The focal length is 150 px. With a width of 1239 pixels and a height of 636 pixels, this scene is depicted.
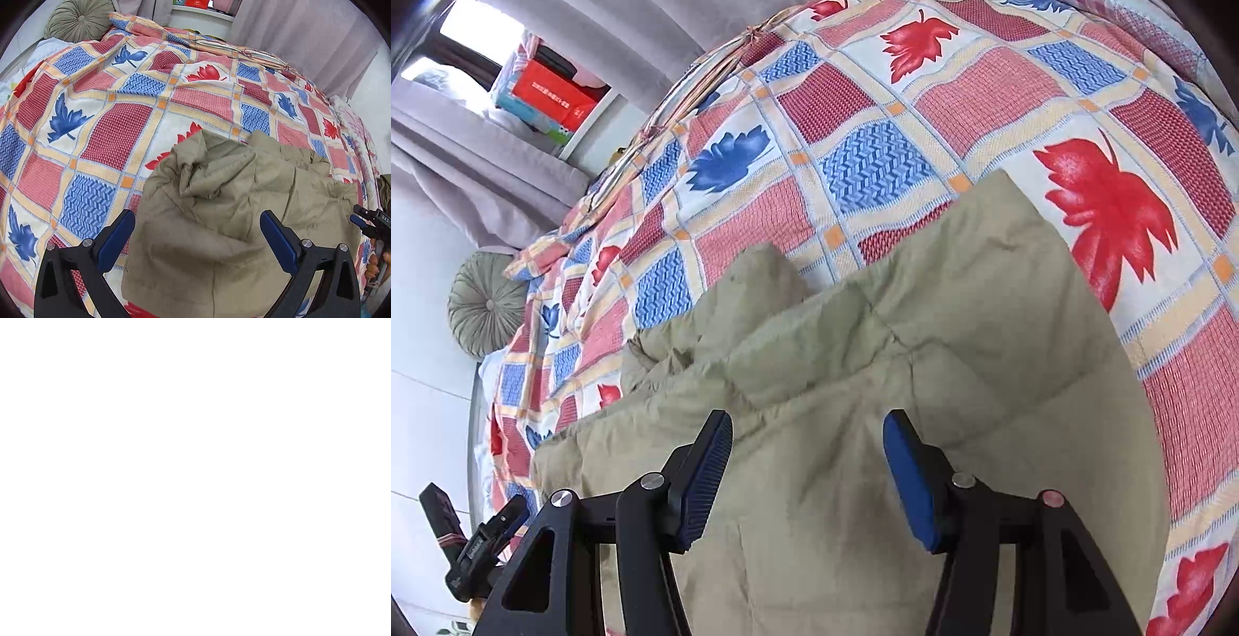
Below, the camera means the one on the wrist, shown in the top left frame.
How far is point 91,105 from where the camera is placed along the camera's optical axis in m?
0.26

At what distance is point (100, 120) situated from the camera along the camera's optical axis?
242 millimetres

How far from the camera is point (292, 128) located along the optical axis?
1.280 ft

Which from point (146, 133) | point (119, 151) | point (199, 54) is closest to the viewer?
point (119, 151)

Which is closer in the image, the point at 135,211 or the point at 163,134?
the point at 135,211

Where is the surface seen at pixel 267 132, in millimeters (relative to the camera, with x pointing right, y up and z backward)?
(188, 93, -365)

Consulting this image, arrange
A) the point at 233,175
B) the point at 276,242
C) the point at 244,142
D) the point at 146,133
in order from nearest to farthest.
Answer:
the point at 276,242 < the point at 233,175 < the point at 146,133 < the point at 244,142

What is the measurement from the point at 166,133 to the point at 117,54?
0.35 m

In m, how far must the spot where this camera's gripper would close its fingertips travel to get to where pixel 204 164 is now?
0.05

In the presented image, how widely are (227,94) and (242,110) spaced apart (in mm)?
57

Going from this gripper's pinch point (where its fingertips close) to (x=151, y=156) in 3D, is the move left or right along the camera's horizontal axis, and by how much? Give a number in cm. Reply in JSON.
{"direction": "left", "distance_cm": 7.8}

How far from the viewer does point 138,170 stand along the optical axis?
235 mm

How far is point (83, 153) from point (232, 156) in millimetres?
246

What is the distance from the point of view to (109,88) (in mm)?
272

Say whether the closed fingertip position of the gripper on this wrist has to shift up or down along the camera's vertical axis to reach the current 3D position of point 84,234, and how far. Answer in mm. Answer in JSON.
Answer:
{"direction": "down", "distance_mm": 64}

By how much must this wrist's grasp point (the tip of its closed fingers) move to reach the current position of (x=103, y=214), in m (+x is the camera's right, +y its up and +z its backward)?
(-0.136, -0.033, -0.054)

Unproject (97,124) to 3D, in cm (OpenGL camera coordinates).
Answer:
(-19.2, 8.4, -23.7)

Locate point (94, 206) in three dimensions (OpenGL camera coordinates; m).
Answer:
(-0.154, -0.058, -0.184)

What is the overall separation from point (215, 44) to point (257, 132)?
43.5cm

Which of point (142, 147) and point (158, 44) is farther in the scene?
point (158, 44)

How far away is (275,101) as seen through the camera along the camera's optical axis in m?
0.40

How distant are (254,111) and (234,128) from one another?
9.6 cm

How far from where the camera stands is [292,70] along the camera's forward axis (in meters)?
0.59

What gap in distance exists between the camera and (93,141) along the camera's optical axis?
0.748 ft

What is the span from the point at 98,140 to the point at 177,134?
0.510 feet

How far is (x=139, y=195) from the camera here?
21.6 cm

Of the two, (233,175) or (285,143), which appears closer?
(233,175)
